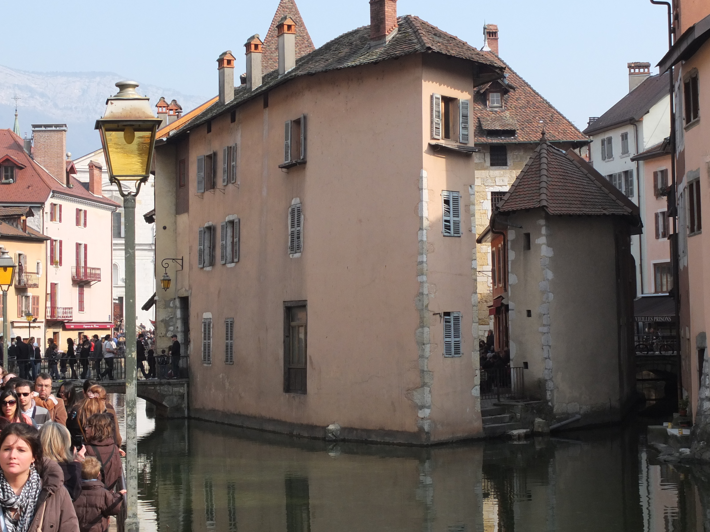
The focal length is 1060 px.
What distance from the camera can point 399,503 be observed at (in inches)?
686

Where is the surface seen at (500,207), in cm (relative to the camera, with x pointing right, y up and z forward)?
(414, 168, 3026)

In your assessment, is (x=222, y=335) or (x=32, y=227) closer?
(x=222, y=335)

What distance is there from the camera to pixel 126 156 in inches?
370

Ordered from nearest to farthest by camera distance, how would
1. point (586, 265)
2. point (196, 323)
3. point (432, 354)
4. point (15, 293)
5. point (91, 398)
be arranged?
point (91, 398), point (432, 354), point (586, 265), point (196, 323), point (15, 293)

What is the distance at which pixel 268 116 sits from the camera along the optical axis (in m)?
31.0

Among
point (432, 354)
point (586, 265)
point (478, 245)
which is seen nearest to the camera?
point (432, 354)

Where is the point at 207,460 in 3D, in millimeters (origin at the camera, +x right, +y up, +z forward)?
(-3328, -4395, 23886)

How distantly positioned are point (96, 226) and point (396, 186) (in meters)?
47.7

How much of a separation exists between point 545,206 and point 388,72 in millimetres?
5999

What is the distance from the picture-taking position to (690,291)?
24.5 m

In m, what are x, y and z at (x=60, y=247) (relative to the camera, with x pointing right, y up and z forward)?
(-17.90, 1.10, 64.46)

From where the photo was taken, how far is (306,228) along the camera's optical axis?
28.5 m

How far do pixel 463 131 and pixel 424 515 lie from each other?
498 inches

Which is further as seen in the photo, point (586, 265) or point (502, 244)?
point (502, 244)

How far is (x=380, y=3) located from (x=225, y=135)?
876 centimetres

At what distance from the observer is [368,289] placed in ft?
87.1

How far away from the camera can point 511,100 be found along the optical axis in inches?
1750

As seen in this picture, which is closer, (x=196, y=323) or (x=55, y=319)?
(x=196, y=323)

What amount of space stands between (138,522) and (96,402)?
407cm

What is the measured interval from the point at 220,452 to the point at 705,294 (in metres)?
11.7

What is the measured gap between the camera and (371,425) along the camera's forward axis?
2622 centimetres

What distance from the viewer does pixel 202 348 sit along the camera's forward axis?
35345mm
